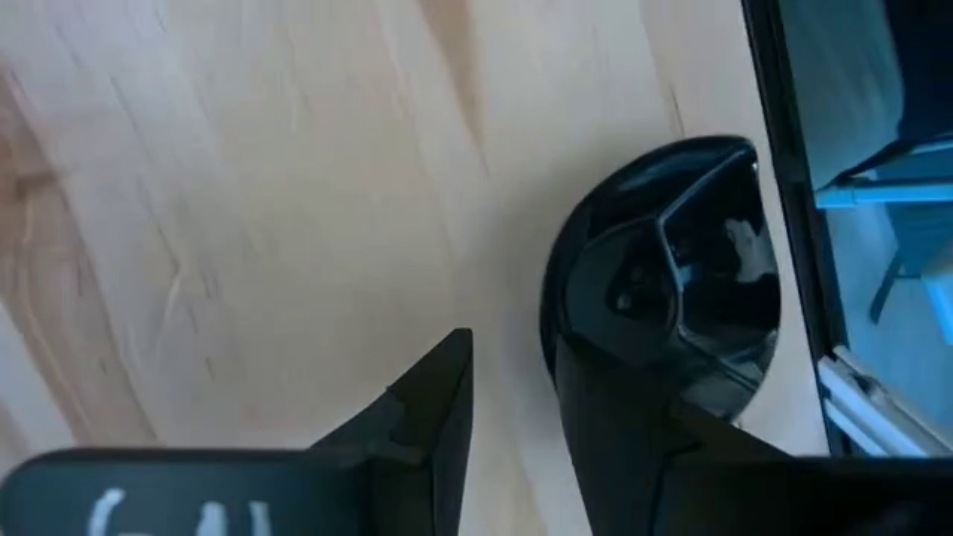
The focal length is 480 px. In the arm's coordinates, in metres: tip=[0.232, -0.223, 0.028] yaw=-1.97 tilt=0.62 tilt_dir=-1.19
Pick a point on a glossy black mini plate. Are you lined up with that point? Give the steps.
Glossy black mini plate: at (670, 283)
Where the gripper would land, going straight down: (476, 349)
Offset right in the picture: about 0.049 m
Offset up in the picture: about 0.017 m
Picture right, in the arm's axes = (cos(yaw), sin(yaw)) = (cos(-1.97), sin(-1.97)) = (-0.389, -0.921)
Picture up, in the arm's axes = (-sin(yaw), cos(yaw)) = (0.921, -0.389)
Move = offset right * picture right + offset up * picture up = 0.049 * (-0.389, -0.921) + 0.017 * (0.921, -0.389) = (-0.003, -0.052) m
Target = tip + move = (0.232, -0.223) + (-0.003, -0.052) = (0.229, -0.275) m
Distance to move = sqrt((-0.003)^2 + (-0.052)^2) = 0.052 m
Lined up (within 0.02 m)? 0.052 >= 0.02, so no
